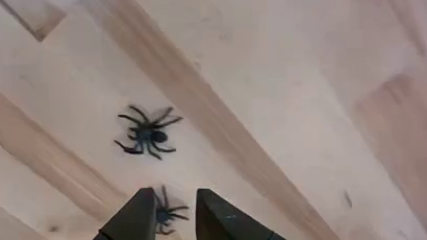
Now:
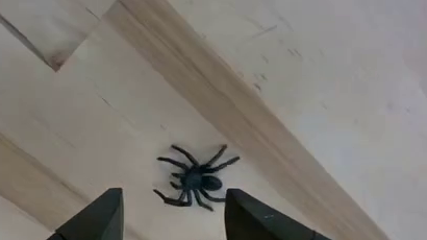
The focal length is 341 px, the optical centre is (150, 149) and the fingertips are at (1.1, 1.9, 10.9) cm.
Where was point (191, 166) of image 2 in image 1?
[143, 122]
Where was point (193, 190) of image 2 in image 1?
[145, 142]
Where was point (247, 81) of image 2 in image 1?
[189, 59]
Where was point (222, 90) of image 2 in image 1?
[169, 64]
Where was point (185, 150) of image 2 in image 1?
[140, 110]
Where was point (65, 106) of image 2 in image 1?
[46, 71]
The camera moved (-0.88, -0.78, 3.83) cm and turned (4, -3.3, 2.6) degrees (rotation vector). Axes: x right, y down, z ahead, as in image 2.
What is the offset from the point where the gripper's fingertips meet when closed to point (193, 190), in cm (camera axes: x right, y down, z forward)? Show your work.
Match in image 1: (145, 142)
Lens distortion: small
Corrected for the turn = (145, 142) rotated by (-4, 3.3, -2.6) degrees = (165, 166)
Parallax in x = 165 - 193 = -28 px
Pixels from centre = 165 - 150 = 15 px
Depth = (focal length × move right - pixels from centre × move ahead) / parallax = (341 × (-0.88) - 15 × 3.83) / (-28) = (-300.08 - 57.45) / (-28) = -357.53 / (-28) = 12.8 cm
Right of the camera = (x - centre x) × depth / focal length = (193 - 150) × 12.8 / 341 = 1.6 cm
Down from the camera = (y - centre y) × depth / focal length = (190 - 149) × 12.8 / 341 = 1.5 cm
From the fingertips = (right, down, depth) - fingertips = (1.6, 1.5, 12.8) - (1.1, 1.9, 10.9) = (0.5, -0.4, 1.9) cm
Between the fingers? no
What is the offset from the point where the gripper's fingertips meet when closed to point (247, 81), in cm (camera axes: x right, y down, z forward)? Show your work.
Match in image 1: (189, 59)
Lens distortion: small
Corrected for the turn = (189, 59) rotated by (-4, 3.3, -2.6) degrees = (205, 81)
Parallax in x = 205 - 247 = -42 px
Pixels from centre = 205 - 150 = 55 px
Depth = (focal length × move right - pixels from centre × move ahead) / parallax = (341 × (-0.88) - 55 × 3.83) / (-42) = (-300.08 - 210.65) / (-42) = -510.73 / (-42) = 12.2 cm
Right of the camera = (x - centre x) × depth / focal length = (247 - 150) × 12.2 / 341 = 3.5 cm
Down from the camera = (y - centre y) × depth / focal length = (81 - 149) × 12.2 / 341 = -2.4 cm
From the fingertips = (right, down, depth) - fingertips = (3.5, -2.4, 12.2) - (1.1, 1.9, 10.9) = (2.4, -4.3, 1.3) cm
Between the fingers? no
